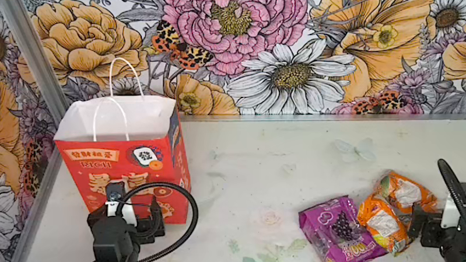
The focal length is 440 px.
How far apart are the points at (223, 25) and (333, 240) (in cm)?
55.9
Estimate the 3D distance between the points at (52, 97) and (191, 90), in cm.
37.0
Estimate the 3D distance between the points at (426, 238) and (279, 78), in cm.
55.4
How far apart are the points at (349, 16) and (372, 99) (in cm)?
28.0
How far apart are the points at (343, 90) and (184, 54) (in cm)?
43.8
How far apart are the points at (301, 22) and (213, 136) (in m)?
0.386
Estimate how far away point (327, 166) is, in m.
1.136
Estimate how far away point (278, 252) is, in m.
0.973
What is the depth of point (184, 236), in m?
0.740
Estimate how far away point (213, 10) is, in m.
1.026
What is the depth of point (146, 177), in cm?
89.1
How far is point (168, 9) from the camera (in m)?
1.023
